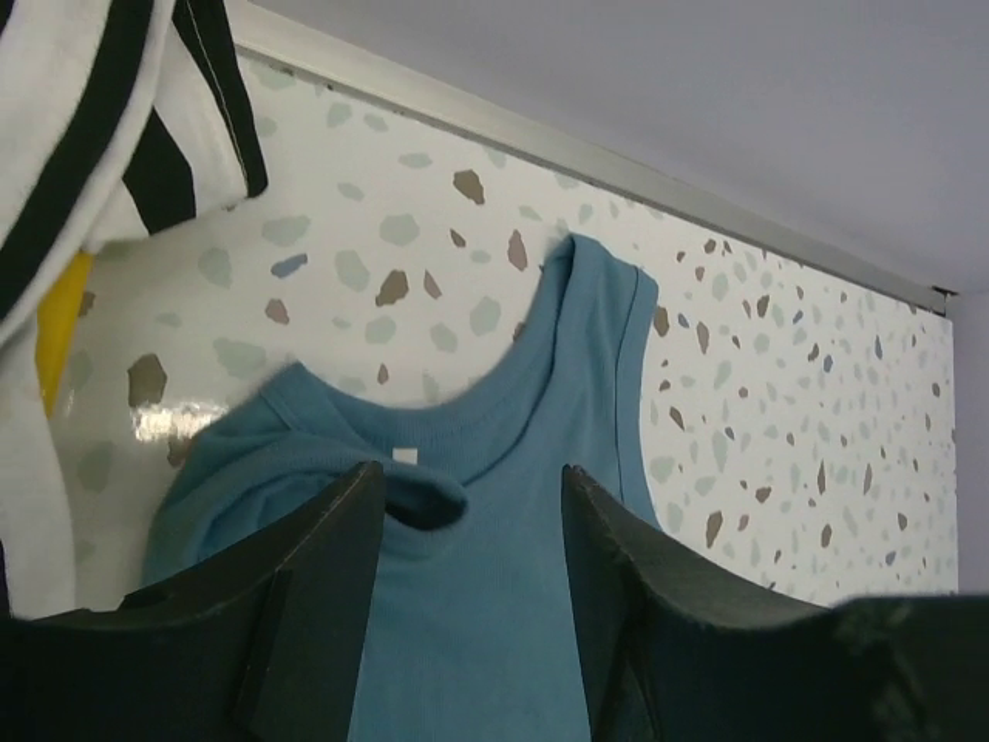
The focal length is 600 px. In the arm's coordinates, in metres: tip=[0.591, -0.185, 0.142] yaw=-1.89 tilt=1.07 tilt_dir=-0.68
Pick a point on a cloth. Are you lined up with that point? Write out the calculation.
Cloth: pixel (472, 642)
Going straight down, the gripper lands at: (321, 462)
Gap right in the picture: about 0.076 m
Gap up in the picture: about -0.086 m
Picture right, in the arm's axes = (cos(yaw), sin(yaw)) = (cos(-1.89), sin(-1.89)) = (-0.314, -0.949)
Picture up, in the arm's axes = (-sin(yaw), cos(yaw)) = (0.949, -0.314)
Move = gap right * picture right + gap up * picture up = 0.076 * (-0.314, -0.949) + (-0.086) * (0.949, -0.314) = (-0.105, -0.045) m
Goal = tip + move = (0.591, -0.185) + (-0.105, -0.045) = (0.486, -0.230) m
Length of the move = sqrt((-0.105)^2 + (-0.045)^2) = 0.114 m
Lined up (within 0.02 m)? 0.114 >= 0.02, so no
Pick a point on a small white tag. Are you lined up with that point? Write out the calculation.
Small white tag: pixel (404, 455)
Going straight down, the gripper lands at: (321, 462)
Gap right in the picture: about 0.036 m
Gap up in the picture: about 0.002 m
Picture right, in the arm's axes = (cos(yaw), sin(yaw)) = (cos(-1.89), sin(-1.89)) = (-0.314, -0.949)
Picture up, in the arm's axes = (-sin(yaw), cos(yaw)) = (0.949, -0.314)
Move = gap right * picture right + gap up * picture up = 0.036 * (-0.314, -0.949) + 0.002 * (0.949, -0.314) = (-0.009, -0.035) m
Goal = tip + move = (0.591, -0.185) + (-0.009, -0.035) = (0.582, -0.220) m
Length of the move = sqrt((-0.009)^2 + (-0.035)^2) = 0.036 m
Lined up (within 0.02 m)? 0.036 >= 0.02, so no
